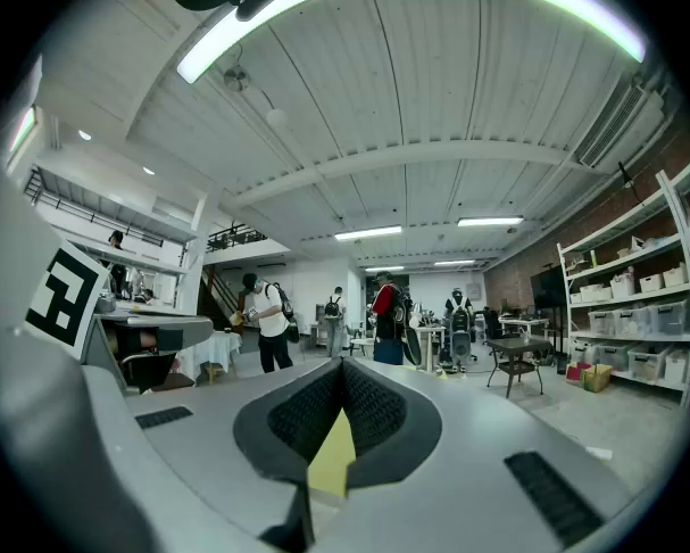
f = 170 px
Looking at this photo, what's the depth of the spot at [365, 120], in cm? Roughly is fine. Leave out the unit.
134
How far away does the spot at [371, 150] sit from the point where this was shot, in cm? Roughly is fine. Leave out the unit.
171
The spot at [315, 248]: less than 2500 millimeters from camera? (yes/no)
no
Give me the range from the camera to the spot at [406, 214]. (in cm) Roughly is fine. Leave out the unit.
300
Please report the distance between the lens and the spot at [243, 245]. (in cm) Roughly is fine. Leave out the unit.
496
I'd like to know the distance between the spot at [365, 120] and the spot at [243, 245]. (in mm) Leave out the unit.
5004
